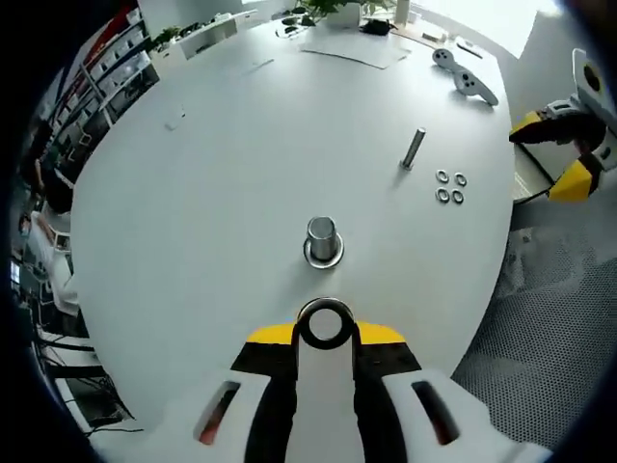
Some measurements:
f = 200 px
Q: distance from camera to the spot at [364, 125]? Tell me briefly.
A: 9.9 inches from the camera.
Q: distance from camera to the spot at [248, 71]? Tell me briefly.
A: 13.4 inches from the camera.
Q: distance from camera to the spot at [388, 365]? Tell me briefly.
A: 2.5 inches from the camera.
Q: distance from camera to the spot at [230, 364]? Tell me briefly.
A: 6.3 inches from the camera.
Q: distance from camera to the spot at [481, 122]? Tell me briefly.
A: 10.5 inches from the camera.
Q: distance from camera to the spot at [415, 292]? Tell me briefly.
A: 7.1 inches from the camera.
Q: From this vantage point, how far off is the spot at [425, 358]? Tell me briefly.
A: Looks like 6.1 inches.
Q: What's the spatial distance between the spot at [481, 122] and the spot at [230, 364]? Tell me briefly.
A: Close to 21.7 inches.
